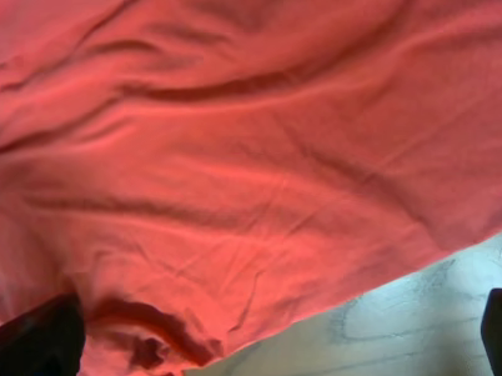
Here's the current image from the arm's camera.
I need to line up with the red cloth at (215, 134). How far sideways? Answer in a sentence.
The off-center distance of the red cloth at (215, 134) from the gripper centerline is 5 centimetres to the left.
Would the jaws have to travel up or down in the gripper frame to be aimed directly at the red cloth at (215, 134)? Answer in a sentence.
In gripper coordinates, the vertical direction toward the red cloth at (215, 134) is down.
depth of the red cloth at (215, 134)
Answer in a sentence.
The camera is separated from the red cloth at (215, 134) by 31 centimetres.
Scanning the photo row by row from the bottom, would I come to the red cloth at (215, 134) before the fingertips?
No.
